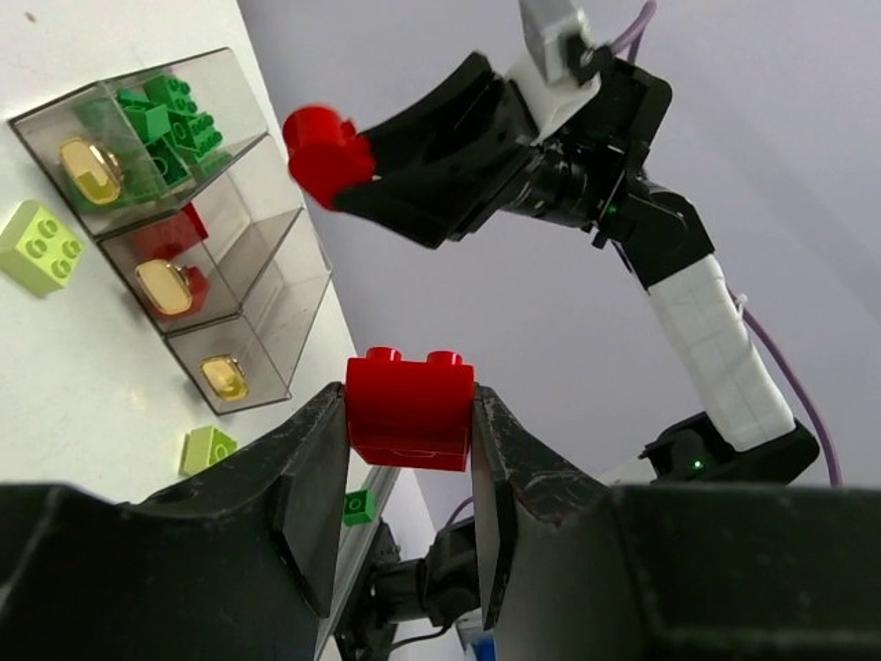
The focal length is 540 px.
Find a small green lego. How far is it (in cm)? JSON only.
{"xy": [209, 446], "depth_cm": 37.6}
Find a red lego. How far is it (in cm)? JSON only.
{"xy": [408, 409], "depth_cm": 13.2}
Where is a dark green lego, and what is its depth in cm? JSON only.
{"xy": [359, 510], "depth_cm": 59.4}
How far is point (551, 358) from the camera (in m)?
0.81
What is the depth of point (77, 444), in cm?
29.8
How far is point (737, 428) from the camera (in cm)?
45.7
